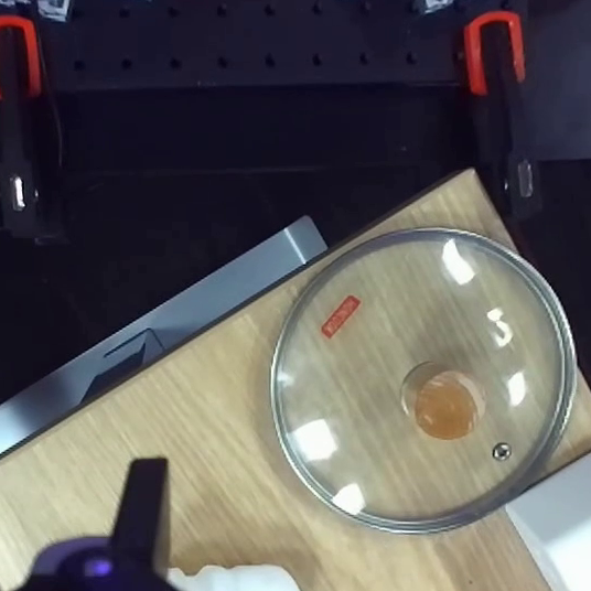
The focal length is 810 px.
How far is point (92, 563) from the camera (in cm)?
11.4
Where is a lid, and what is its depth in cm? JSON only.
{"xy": [375, 377], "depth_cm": 46.6}
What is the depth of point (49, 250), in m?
1.198
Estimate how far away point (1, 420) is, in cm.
124.0
